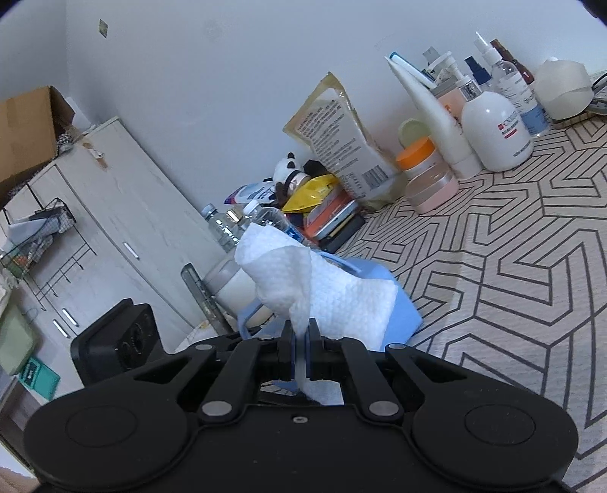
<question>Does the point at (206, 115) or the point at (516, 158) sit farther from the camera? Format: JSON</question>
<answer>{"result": "point at (206, 115)"}</answer>
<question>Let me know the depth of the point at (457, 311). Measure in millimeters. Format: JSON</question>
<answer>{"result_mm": 177}</answer>
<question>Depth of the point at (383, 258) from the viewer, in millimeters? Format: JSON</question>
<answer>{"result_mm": 331}</answer>
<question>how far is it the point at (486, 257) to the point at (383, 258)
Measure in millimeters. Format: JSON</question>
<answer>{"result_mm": 149}</answer>
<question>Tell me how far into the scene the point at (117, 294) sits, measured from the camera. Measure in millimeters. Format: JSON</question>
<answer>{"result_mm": 952}</answer>
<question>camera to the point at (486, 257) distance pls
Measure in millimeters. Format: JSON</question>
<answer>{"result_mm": 190}</answer>
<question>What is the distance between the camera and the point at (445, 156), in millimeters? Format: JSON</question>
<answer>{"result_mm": 310}</answer>
